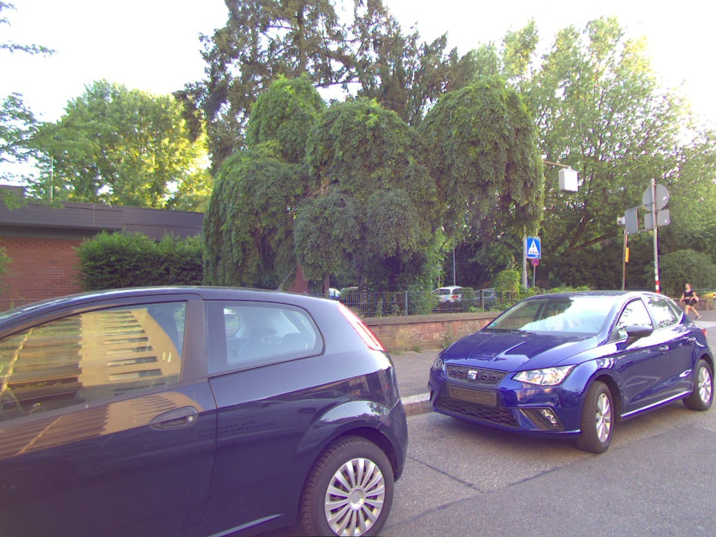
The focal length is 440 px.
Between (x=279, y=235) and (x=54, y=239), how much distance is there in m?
9.56

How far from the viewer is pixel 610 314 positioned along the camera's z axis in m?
4.67

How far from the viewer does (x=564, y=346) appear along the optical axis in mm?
4150

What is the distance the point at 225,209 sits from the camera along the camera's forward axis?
976 centimetres

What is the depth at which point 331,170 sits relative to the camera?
9.42m

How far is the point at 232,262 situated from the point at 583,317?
7016 millimetres

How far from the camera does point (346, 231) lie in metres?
8.87

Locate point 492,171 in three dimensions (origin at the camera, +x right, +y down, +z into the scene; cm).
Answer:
(269, -187, 897)

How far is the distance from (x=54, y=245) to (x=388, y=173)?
1200cm

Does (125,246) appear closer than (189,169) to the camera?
Yes

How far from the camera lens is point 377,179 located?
917 centimetres

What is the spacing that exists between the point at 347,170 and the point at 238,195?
2423mm

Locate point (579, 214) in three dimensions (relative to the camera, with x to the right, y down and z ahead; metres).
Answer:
(16.93, -4.01, 34.54)

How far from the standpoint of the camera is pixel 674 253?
2522 centimetres

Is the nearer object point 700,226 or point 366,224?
point 366,224

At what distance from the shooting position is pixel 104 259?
41.4 ft

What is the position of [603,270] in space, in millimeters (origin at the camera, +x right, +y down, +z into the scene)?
(15853, 163, 29234)

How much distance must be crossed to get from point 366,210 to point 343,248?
2.80ft

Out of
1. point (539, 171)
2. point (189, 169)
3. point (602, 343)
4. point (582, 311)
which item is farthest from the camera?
point (189, 169)

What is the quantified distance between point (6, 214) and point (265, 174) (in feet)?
30.5

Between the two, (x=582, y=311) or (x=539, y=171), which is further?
(x=539, y=171)

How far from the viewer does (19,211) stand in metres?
13.1

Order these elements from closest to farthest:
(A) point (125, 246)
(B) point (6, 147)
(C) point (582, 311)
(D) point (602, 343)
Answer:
(D) point (602, 343)
(C) point (582, 311)
(B) point (6, 147)
(A) point (125, 246)
